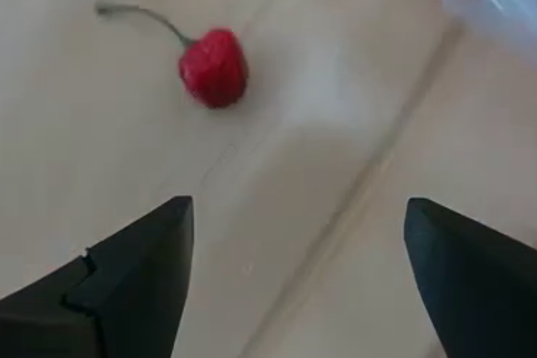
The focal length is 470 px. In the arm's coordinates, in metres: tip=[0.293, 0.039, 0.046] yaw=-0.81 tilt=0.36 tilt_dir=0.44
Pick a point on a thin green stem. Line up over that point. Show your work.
Thin green stem: pixel (104, 9)
Going straight down, the gripper lands at: (273, 193)
Error right in the image ≈ -0.054 m
Error up in the image ≈ 0.059 m
Image right, in the arm's axes = (cos(yaw), sin(yaw)) = (cos(-0.81), sin(-0.81)) = (0.689, -0.724)
Image up, in the arm's axes = (-sin(yaw), cos(yaw)) = (0.724, 0.689)
Move = error right * image right + error up * image up = -0.054 * (0.689, -0.724) + 0.059 * (0.724, 0.689) = (0.006, 0.080) m
Goal = tip + move = (0.293, 0.039) + (0.006, 0.080) = (0.299, 0.119) m
Length of the move = sqrt(0.006^2 + 0.080^2) = 0.080 m
Lined up to begin with (within 0.02 m)? 0.080 >= 0.02, so no
